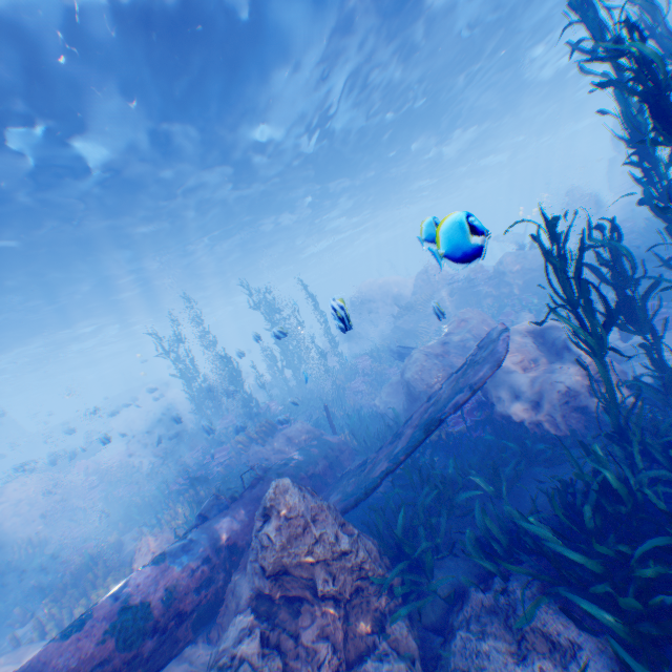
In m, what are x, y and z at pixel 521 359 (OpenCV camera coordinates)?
(4.44, 0.57, 8.05)

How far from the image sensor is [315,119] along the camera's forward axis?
15422 mm

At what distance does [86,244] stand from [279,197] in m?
11.3

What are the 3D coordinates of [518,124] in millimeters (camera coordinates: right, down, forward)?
(16740, -19442, 30875)

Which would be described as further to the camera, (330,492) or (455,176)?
(455,176)

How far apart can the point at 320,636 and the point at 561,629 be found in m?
2.93

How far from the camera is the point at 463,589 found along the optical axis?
4.88 meters

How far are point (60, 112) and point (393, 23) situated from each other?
1120 cm

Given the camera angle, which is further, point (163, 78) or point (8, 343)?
point (8, 343)

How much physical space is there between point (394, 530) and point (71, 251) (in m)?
19.6

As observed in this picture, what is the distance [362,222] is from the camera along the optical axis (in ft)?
133

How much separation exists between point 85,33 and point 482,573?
13.6 metres

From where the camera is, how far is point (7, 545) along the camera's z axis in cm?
1414

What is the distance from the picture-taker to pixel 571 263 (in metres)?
14.7

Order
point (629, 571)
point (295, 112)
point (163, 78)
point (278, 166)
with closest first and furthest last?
point (629, 571), point (163, 78), point (295, 112), point (278, 166)

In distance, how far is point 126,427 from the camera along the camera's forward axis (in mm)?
35281

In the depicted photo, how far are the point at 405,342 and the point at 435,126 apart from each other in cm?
1479

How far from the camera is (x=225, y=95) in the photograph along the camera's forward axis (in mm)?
11586

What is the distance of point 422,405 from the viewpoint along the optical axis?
778 cm

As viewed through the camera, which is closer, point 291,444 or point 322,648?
point 322,648

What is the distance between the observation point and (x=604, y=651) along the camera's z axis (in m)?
3.41

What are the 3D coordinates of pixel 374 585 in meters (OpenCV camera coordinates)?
(0.57, 3.72, 5.01)

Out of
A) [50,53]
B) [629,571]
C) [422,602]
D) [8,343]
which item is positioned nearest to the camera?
[629,571]
